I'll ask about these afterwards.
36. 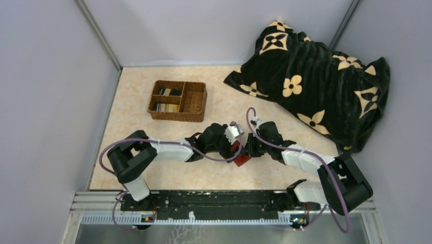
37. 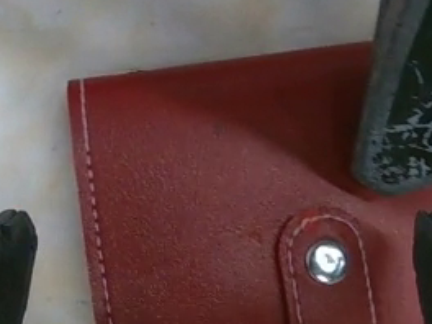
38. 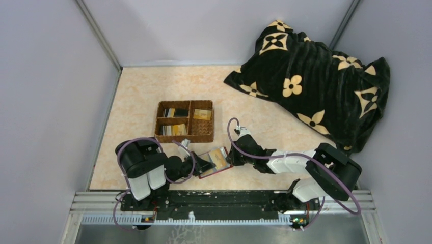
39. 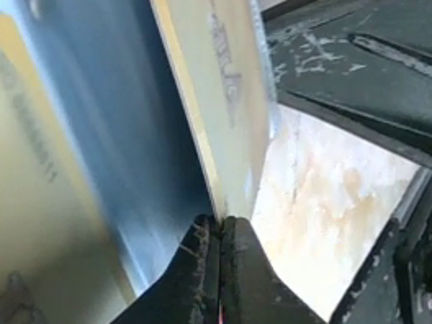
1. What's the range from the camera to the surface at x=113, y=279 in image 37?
It's about 15.7 cm away.
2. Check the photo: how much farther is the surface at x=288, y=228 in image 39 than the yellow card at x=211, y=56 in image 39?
Something like 12.3 cm.
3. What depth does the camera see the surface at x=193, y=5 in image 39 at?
Close to 12.2 cm.
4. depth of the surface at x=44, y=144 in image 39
It's about 11.0 cm away.
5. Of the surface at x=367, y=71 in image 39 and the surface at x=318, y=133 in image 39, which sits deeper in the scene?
That would be the surface at x=318, y=133 in image 39.
